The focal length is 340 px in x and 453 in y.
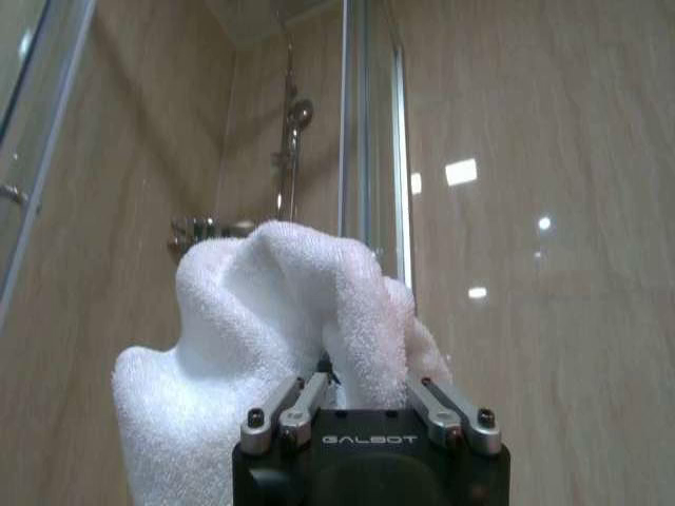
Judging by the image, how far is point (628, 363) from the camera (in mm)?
627

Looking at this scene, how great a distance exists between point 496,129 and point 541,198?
17.6 centimetres

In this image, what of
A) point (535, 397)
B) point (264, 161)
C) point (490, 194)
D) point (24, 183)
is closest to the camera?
point (24, 183)

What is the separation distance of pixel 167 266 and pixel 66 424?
360 millimetres

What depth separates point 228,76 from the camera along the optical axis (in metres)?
1.264

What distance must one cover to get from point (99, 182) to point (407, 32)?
0.907 m

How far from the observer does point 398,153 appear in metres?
0.907

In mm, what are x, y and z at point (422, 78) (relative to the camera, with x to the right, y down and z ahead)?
(232, -388, 980)

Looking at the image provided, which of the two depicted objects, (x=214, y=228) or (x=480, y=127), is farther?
(x=214, y=228)

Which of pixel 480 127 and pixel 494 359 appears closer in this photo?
pixel 494 359

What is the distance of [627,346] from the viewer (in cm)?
63.5

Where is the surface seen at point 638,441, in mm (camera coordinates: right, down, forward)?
(516, 236, 593)

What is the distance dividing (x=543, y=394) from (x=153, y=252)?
38.32 inches

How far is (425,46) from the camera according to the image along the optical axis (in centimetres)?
100.4

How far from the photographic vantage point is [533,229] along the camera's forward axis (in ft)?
2.478

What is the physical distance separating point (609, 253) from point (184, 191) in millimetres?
1093

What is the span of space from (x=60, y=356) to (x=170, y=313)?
0.271 meters

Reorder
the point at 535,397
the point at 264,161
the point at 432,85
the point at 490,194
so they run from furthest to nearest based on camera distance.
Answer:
the point at 264,161 > the point at 432,85 > the point at 490,194 > the point at 535,397

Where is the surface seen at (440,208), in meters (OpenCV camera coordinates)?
(0.246, -0.096, 0.853)

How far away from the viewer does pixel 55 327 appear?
28.46 inches

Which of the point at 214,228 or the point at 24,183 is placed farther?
the point at 214,228

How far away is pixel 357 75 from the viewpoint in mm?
723

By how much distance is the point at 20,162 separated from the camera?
0.423 meters
